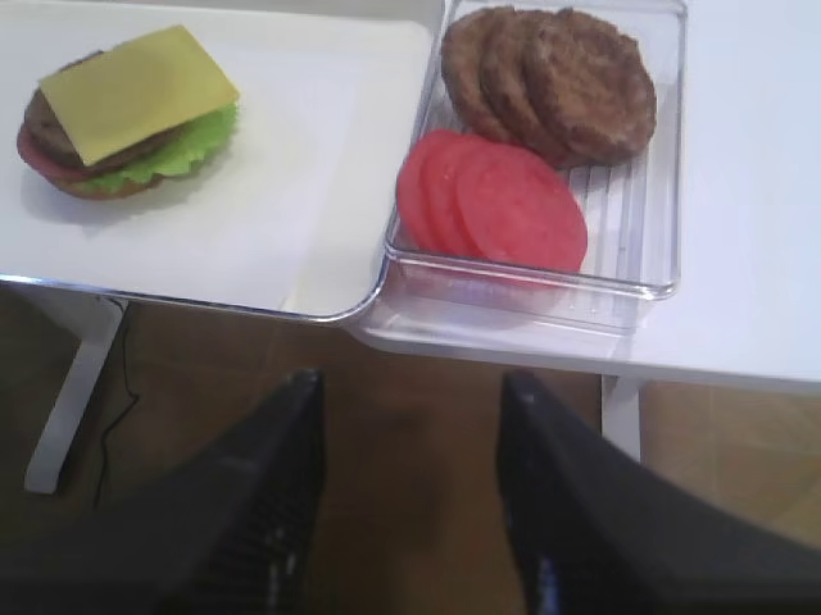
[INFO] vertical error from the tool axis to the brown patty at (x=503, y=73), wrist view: 5.2 cm up
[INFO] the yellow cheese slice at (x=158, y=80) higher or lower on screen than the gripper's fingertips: higher
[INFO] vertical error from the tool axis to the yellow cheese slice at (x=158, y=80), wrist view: 4.6 cm up
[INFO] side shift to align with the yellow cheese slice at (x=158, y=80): 14.3 cm to the left
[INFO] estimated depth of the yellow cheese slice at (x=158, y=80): 36.0 cm
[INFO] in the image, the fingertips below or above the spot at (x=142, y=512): above
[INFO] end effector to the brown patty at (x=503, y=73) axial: 23.8 cm
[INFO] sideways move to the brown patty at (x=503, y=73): 4.8 cm to the right
